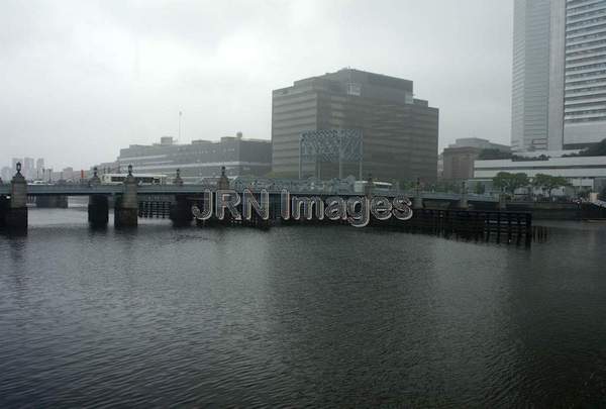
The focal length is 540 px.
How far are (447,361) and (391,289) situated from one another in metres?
15.2

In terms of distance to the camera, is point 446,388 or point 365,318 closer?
point 446,388

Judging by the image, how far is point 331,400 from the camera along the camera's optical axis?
60.3 feet

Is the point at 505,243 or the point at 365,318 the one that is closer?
the point at 365,318

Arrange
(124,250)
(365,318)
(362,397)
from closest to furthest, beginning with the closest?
(362,397) → (365,318) → (124,250)

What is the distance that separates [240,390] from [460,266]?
35284 millimetres

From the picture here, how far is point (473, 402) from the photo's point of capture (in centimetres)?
1842

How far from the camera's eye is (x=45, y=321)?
89.2 feet

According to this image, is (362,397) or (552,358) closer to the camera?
(362,397)

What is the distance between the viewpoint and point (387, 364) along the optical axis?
864 inches

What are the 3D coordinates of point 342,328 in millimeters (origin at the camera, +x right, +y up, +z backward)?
(2003, -6238, -27078)

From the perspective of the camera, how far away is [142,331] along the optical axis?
84.7 ft

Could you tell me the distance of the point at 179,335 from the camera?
83.0 ft

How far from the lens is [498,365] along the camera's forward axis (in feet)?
72.3

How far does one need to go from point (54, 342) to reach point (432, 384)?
1626 centimetres

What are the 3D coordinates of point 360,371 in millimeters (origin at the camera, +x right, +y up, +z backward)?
(2235, -6528, -21125)

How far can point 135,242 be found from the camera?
64750 mm

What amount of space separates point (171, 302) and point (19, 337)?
30.2 feet

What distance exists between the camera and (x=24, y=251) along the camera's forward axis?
177 feet

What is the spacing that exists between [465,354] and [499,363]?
1.49m

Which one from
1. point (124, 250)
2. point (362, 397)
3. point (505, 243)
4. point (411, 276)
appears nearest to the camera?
point (362, 397)

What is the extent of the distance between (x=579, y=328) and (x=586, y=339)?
2185mm

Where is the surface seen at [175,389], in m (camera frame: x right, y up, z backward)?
(-4.48, -6.48, -18.91)
